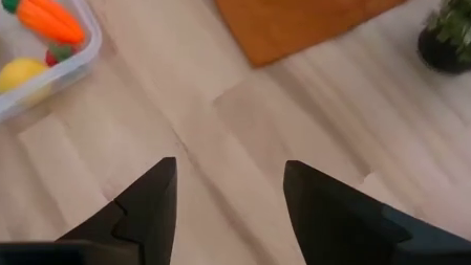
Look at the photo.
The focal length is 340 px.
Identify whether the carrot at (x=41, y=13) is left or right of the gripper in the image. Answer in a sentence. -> To line up with the carrot at (x=41, y=13), the gripper must shift left.
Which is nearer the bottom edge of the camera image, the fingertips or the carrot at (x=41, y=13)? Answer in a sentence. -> The fingertips are closer to the bottom edge than the carrot at (x=41, y=13).
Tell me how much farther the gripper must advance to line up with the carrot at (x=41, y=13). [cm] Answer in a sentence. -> In the gripper's forward direction, the gap from the tips to the carrot at (x=41, y=13) measures 25.9 cm.
